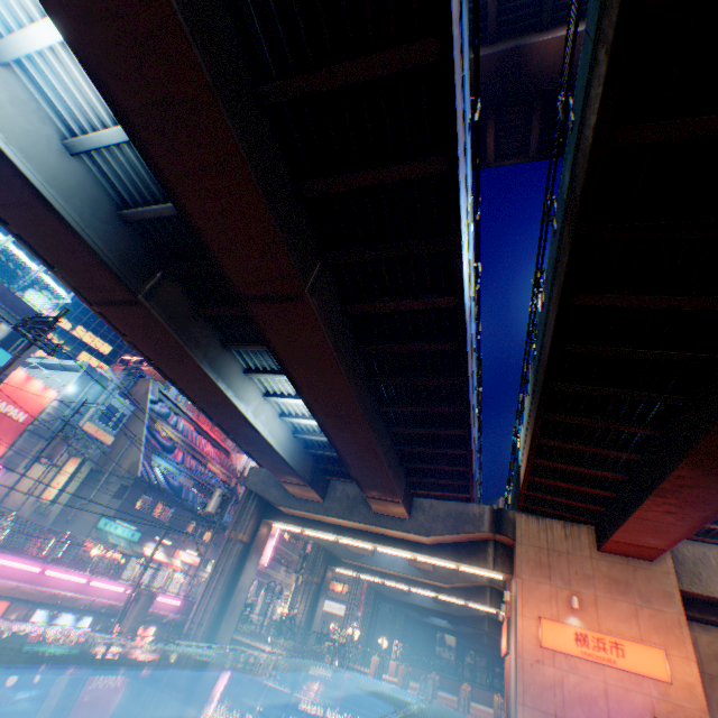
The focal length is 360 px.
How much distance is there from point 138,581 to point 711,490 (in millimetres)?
22594

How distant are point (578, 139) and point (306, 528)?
23.6m

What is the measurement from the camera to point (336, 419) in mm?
13164

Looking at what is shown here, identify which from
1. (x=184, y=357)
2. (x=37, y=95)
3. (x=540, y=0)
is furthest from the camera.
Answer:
(x=540, y=0)

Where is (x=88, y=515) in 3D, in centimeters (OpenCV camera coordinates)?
(-2095, 1210, 2777)

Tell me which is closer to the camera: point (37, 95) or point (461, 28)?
point (461, 28)

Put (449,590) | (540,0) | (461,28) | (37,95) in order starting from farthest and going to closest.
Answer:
(449,590) > (540,0) > (37,95) > (461,28)

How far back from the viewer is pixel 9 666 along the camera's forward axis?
13.0 feet

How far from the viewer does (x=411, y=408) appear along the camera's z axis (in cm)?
1387

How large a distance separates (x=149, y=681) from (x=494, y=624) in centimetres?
5330

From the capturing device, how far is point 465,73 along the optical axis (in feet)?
22.9

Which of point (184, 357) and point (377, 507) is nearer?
point (184, 357)

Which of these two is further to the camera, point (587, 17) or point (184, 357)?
point (184, 357)

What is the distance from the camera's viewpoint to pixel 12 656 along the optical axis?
3.98 m

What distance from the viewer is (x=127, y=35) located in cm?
522

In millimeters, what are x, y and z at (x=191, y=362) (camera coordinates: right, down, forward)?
(-5895, 138, 12617)

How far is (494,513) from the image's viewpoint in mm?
19875

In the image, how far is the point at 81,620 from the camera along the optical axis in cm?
1532

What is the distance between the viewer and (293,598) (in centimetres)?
6291

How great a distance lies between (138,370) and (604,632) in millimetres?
41033

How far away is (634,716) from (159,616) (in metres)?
22.1

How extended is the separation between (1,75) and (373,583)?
5777cm

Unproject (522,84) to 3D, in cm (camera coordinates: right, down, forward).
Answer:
(742, -1248, 1633)
